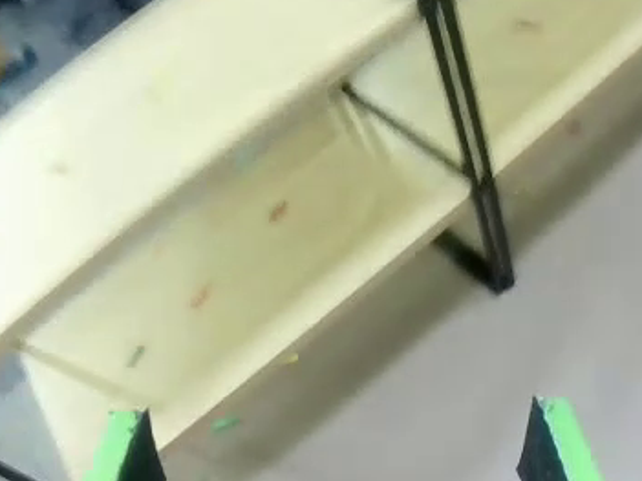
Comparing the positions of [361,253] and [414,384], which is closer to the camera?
[361,253]

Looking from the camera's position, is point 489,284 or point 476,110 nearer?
point 476,110

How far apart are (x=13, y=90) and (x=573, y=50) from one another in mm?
3241

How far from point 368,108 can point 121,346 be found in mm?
308

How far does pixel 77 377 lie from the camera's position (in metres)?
0.54

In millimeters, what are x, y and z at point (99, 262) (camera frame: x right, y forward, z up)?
(-123, 355, -12)

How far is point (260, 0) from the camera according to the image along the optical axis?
16.99 inches

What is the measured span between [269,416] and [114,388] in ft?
0.58

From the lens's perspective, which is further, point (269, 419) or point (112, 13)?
point (112, 13)

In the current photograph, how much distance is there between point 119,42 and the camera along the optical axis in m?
0.47

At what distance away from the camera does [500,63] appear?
0.58 m

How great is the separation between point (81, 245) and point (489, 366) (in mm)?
393

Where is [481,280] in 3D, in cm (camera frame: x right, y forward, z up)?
(16.0, 64.7, -4.0)

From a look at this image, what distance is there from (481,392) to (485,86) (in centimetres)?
27.5

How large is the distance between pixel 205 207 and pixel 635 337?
415 millimetres

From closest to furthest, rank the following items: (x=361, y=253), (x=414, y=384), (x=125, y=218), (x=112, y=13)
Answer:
1. (x=125, y=218)
2. (x=361, y=253)
3. (x=414, y=384)
4. (x=112, y=13)

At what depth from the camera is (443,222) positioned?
1.674ft

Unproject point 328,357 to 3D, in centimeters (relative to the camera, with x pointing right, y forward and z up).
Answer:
(0.7, 65.9, -11.7)

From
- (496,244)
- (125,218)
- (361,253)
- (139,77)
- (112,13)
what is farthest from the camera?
(112,13)

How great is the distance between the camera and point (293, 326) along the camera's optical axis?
19.62 inches

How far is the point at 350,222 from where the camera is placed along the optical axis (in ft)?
1.76

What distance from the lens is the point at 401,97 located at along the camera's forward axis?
598mm

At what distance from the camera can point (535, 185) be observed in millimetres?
688
